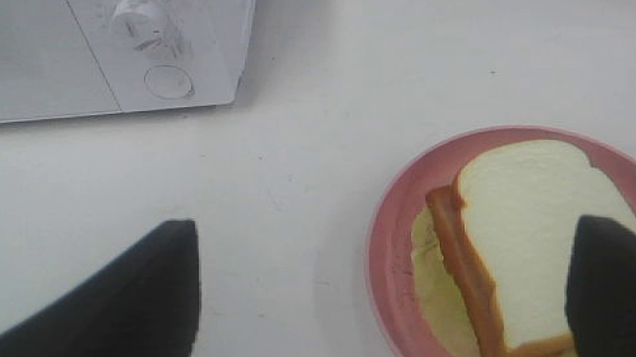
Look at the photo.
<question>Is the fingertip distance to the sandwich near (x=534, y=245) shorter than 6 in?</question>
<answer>No.</answer>
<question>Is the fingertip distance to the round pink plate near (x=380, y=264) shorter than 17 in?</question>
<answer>Yes.</answer>
